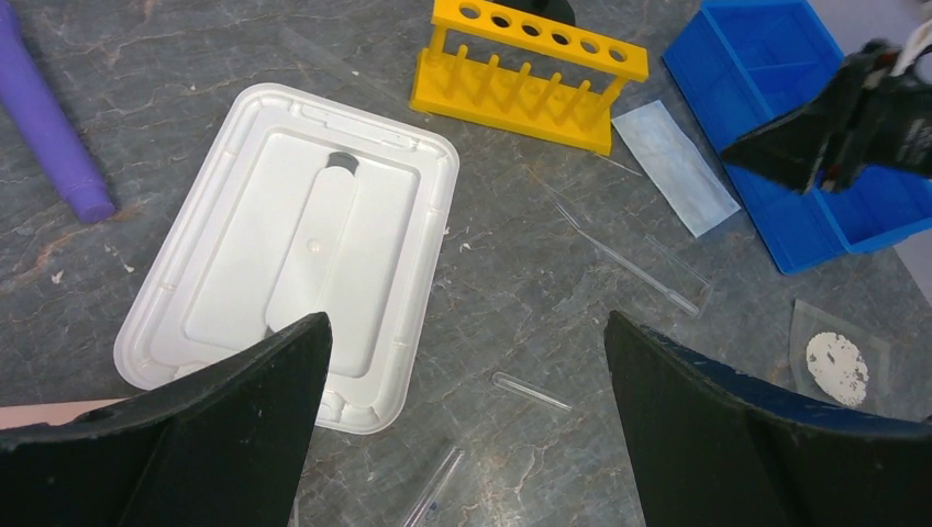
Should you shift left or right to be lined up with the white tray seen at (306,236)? Left
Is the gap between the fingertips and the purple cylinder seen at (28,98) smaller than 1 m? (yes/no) Yes
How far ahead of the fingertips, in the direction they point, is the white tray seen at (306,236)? About 0.210 m
